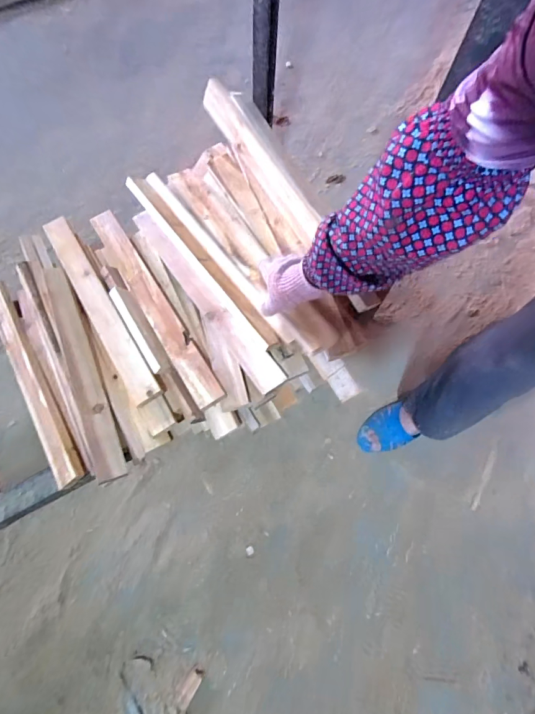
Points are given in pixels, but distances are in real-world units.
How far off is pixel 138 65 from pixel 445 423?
1.528 metres

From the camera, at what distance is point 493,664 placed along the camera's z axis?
2.326 ft

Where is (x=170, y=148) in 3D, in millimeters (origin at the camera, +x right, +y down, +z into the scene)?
(-310, -666, 1178)

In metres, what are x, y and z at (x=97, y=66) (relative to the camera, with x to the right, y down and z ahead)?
(-0.602, -1.028, 1.306)

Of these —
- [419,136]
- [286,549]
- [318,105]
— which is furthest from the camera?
[318,105]

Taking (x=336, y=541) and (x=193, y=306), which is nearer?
(x=193, y=306)

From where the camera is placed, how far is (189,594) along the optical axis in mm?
744

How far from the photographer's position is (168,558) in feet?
2.527

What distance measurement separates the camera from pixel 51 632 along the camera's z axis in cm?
70.6

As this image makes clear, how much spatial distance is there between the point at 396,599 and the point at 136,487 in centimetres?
59.1

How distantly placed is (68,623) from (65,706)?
12.7 cm

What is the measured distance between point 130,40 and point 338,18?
82.2cm

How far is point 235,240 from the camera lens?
66.0 centimetres

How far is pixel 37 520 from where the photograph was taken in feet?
2.526

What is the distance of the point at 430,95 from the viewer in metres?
1.312

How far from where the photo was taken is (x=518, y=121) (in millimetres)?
205

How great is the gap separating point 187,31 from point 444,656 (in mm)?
2045

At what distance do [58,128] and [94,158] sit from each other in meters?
0.179

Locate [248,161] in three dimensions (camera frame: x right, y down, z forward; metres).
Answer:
(-0.035, -0.365, 0.688)

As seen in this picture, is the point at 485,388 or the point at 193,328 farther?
the point at 193,328

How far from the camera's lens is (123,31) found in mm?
1382

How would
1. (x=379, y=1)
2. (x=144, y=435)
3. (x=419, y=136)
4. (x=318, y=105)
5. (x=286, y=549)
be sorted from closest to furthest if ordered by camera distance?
(x=419, y=136), (x=144, y=435), (x=286, y=549), (x=318, y=105), (x=379, y=1)

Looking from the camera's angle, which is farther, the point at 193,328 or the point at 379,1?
the point at 379,1
